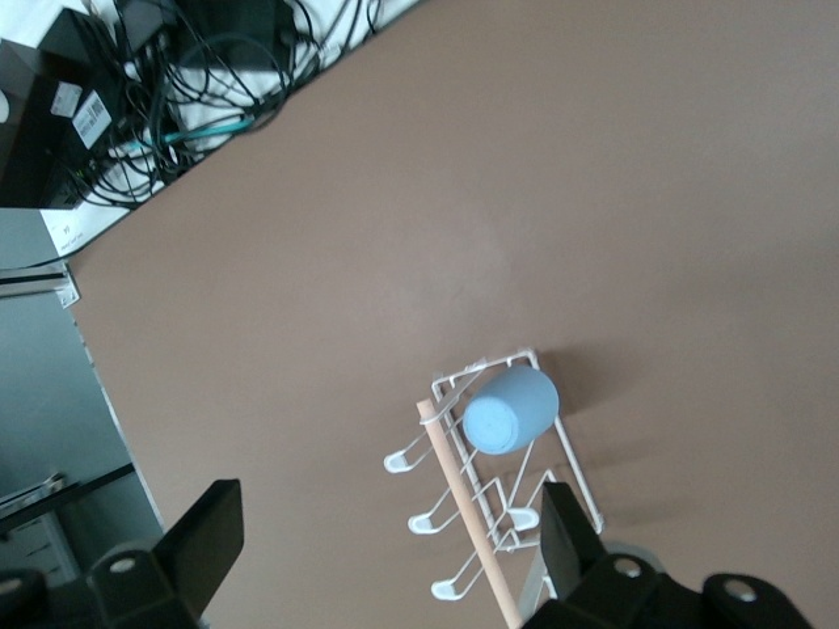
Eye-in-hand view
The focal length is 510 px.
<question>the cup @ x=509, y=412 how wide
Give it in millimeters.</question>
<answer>64 millimetres.</answer>
